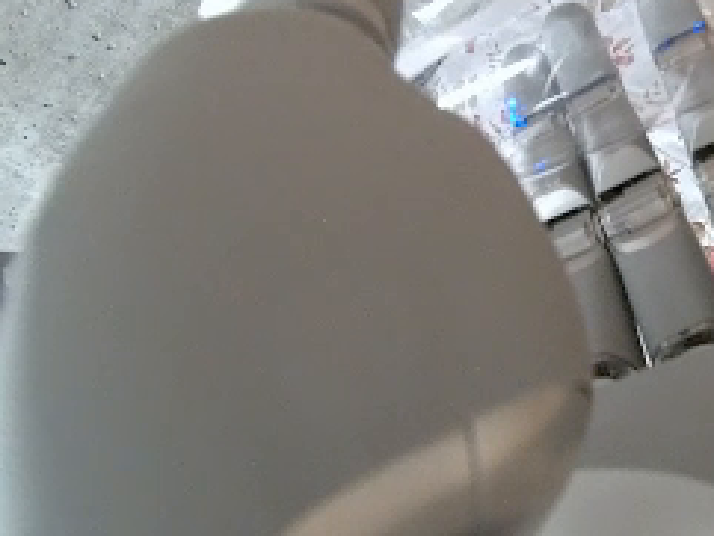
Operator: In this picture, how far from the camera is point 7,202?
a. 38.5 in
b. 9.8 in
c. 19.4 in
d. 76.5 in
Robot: a
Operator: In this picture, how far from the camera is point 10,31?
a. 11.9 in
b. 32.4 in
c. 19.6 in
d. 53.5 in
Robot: b
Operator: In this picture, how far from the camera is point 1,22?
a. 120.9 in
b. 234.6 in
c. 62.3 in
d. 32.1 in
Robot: d
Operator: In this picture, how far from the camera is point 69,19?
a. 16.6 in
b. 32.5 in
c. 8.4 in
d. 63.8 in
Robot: b
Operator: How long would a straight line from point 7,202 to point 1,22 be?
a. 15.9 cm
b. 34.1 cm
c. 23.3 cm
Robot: c
